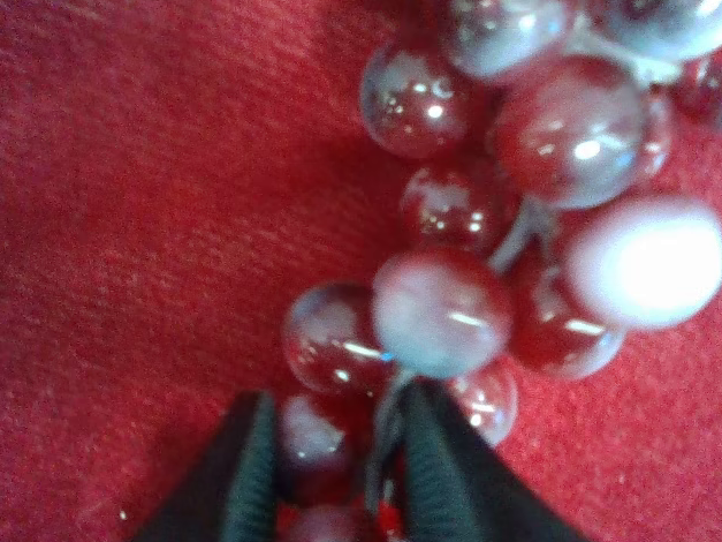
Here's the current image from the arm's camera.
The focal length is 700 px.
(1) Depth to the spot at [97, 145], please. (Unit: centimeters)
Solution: 12.5 centimeters
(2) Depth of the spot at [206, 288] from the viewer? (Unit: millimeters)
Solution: 132 millimeters
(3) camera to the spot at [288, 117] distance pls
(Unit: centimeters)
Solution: 12.5 centimeters
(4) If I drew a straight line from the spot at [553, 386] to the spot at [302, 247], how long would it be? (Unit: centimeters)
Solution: 5.7 centimeters
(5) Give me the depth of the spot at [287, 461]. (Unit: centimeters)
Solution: 11.8 centimeters
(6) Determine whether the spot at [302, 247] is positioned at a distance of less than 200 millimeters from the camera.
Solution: yes
